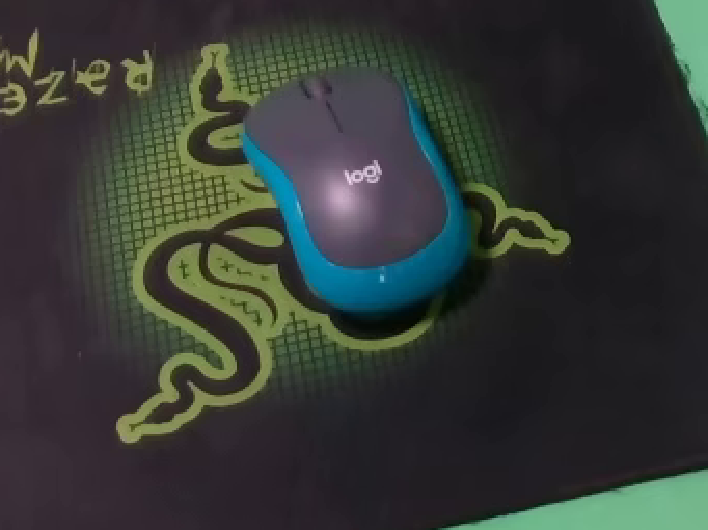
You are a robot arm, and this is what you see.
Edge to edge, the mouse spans 5.1 centimeters.
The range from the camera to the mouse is 36.7 centimeters.
